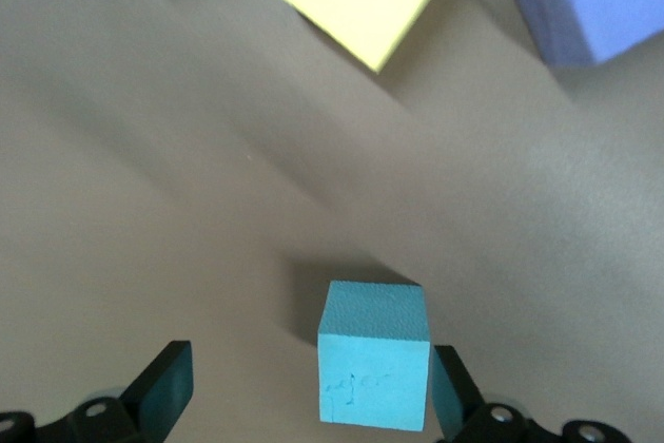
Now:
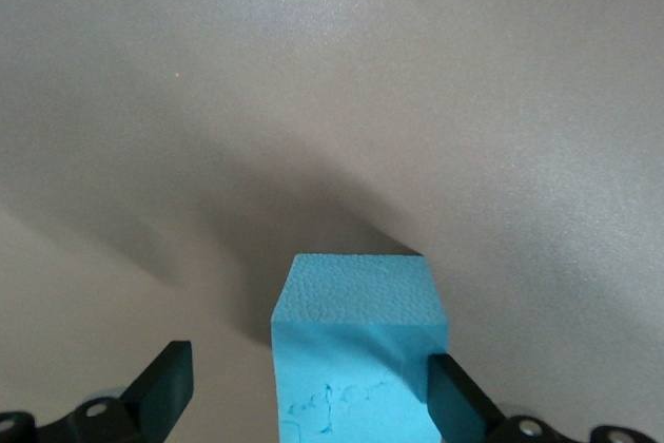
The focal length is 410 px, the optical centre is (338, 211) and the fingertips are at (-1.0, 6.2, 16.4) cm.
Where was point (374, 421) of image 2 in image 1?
[382, 398]
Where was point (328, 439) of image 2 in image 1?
[351, 408]
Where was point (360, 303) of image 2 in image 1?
[375, 323]
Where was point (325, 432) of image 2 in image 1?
[349, 404]
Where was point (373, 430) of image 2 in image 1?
[381, 404]
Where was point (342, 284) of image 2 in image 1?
[363, 307]
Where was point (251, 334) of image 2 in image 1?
[302, 337]
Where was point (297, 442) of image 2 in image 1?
[331, 409]
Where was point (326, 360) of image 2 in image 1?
[351, 358]
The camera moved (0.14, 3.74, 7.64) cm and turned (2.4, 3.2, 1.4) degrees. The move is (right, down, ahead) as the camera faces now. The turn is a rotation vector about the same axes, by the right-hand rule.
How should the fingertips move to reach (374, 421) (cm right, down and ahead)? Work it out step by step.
Same point in image 1: (382, 398)
Lens distortion: small, but the shift is too small to rely on once the turn is undone
Estimated depth ~ 14.4 cm
Right of the camera = (x - centre x) * depth / focal length = (374 - 338) * 14.4 / 410 = 1.3 cm
Down from the camera = (y - centre y) * depth / focal length = (421 - 211) * 14.4 / 410 = 7.4 cm
From the fingertips = (right, down, depth) - fingertips = (1.3, 7.4, 14.4) - (-1.0, 6.2, 16.4) = (2.3, 1.2, -2.0) cm
Would closing now pinch that exact spot? maybe
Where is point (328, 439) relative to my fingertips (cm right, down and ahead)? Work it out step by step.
Same point in image 1: (351, 408)
Lens distortion: small
Corrected for the turn = (351, 408) rotated by (-2.4, -3.2, -1.4) degrees = (333, 429)
Disparity in y = 429 - 439 = -10 px
Pixels from centre = 429 - 211 = 218 px
Depth = (focal length * move down - pixels from centre * move ahead) / disparity = (410 * 3.74 - 218 * 7.64) / (-10) = (1533.4 - 1665.52) / (-10) = -132.12 / (-10) = 13.2 cm
Right of the camera = (x - centre x) * depth / focal length = (328 - 338) * 13.2 / 410 = -0.3 cm
Down from the camera = (y - centre y) * depth / focal length = (439 - 211) * 13.2 / 410 = 7.3 cm
From the fingertips = (right, down, depth) - fingertips = (-0.3, 7.3, 13.2) - (-1.0, 6.2, 16.4) = (0.7, 1.1, -3.2) cm
Would closing now pinch that exact spot? maybe
